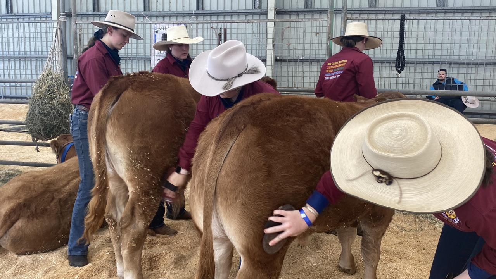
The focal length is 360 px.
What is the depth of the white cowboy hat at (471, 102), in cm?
634.4
